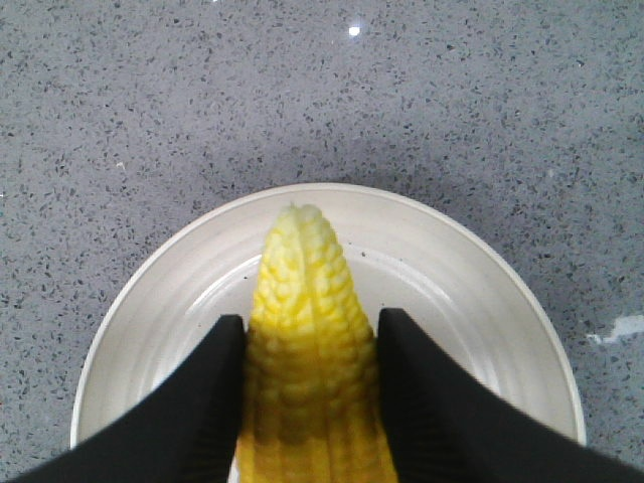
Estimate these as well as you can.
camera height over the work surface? 23.3 centimetres
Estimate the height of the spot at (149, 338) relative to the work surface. 1.5 centimetres
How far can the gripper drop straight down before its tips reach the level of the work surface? 10.9 centimetres
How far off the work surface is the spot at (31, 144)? 0.0 centimetres
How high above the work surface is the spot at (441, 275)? 1.6 centimetres
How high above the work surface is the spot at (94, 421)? 2.2 centimetres
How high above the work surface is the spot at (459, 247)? 2.5 centimetres
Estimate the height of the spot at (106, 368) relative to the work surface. 2.2 centimetres
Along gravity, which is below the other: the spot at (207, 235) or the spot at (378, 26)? The spot at (378, 26)
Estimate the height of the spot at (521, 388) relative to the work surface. 1.8 centimetres
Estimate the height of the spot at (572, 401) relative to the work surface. 2.9 centimetres
